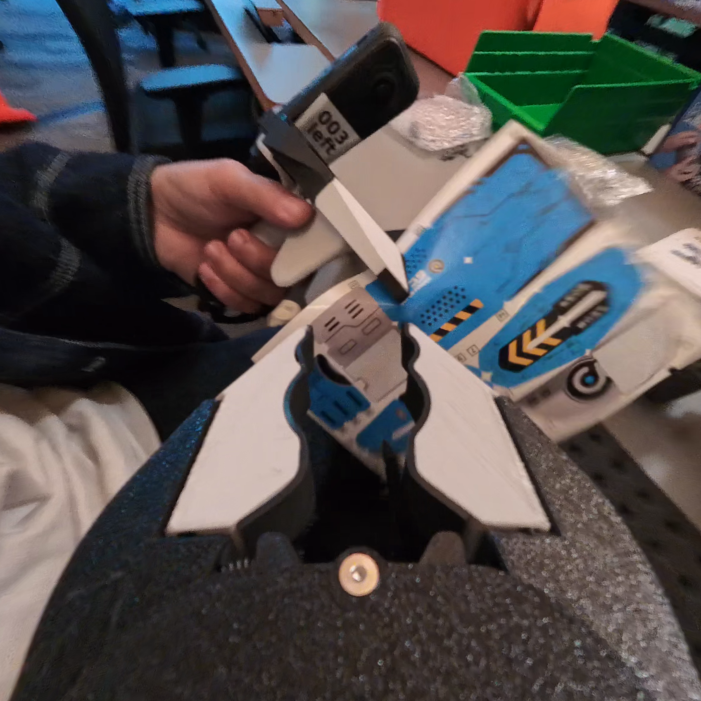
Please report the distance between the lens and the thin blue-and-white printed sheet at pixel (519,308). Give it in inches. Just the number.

5.5

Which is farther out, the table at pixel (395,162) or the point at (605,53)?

point at (605,53)

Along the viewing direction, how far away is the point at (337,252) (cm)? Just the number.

16.1

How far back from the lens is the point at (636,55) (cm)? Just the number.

56.3

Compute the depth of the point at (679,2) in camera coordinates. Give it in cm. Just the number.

139.7

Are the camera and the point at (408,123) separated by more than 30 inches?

No

